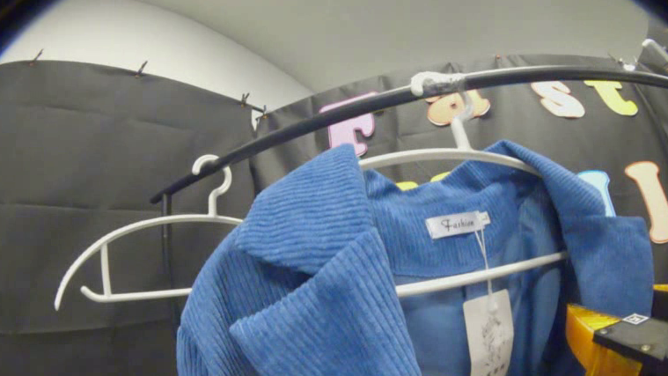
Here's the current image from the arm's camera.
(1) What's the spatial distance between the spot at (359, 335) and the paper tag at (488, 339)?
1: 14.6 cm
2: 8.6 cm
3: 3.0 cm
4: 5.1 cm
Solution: 1
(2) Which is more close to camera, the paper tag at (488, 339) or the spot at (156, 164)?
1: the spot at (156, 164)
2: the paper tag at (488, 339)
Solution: 2
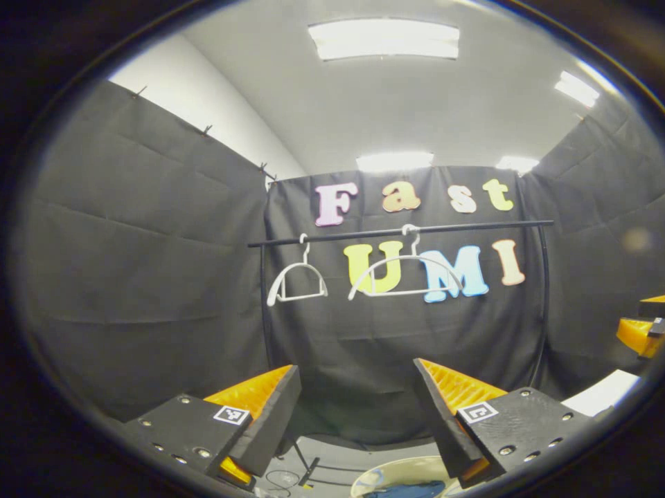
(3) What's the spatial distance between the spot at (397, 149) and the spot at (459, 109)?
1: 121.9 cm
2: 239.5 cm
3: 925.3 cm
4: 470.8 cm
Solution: 1
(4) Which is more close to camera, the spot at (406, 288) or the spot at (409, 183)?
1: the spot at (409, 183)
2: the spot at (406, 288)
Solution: 2
